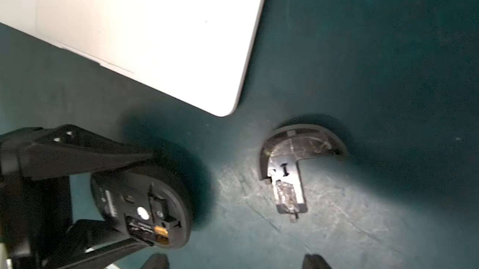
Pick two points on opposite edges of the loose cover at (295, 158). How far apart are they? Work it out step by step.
Physical size ≈ 5.0 cm
Opposite edges: (272, 192), (320, 125)
Size in the image = √((320 - 272)² + (192 - 125)²) = 82 px
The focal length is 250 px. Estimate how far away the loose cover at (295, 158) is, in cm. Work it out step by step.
Distance = focal length · physical size / size in the image = 250 · 5.0 / 82 = 15.2 cm
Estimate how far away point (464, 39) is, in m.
0.113
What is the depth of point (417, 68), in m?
0.122
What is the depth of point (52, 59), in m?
0.248
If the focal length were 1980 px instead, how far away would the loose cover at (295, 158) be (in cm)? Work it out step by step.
Distance = focal length · physical size / size in the image = 1980 · 5.0 / 82 = 120.7 cm
